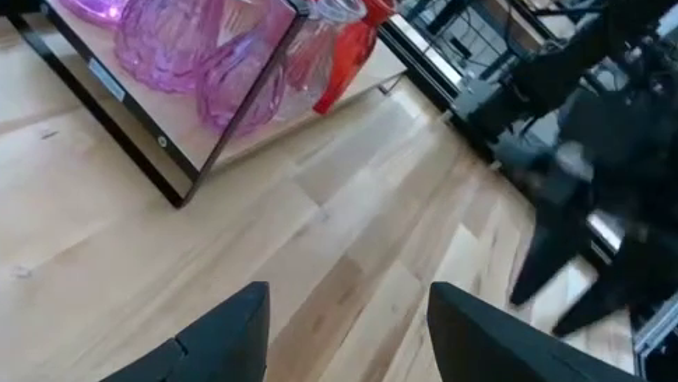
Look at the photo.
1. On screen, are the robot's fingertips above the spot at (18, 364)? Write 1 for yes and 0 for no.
1.
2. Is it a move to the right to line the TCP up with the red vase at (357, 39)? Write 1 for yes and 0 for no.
1
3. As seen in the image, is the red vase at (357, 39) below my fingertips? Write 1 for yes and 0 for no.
0.
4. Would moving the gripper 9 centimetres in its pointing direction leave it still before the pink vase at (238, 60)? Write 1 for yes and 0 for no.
1
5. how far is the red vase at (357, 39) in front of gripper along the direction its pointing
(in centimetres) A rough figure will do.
About 32 centimetres.
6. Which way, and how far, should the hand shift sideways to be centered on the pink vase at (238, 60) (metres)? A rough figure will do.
Estimate: 0.06 metres to the left.
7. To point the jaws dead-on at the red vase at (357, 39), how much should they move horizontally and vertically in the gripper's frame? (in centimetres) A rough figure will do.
Move 3 centimetres to the right and 7 centimetres up.
